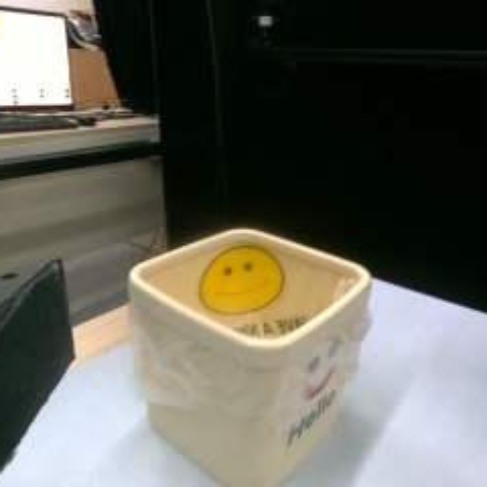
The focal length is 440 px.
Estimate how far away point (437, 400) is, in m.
0.436
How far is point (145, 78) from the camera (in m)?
1.978
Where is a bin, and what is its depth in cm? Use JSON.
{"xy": [250, 317], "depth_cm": 45.0}
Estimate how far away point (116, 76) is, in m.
2.050
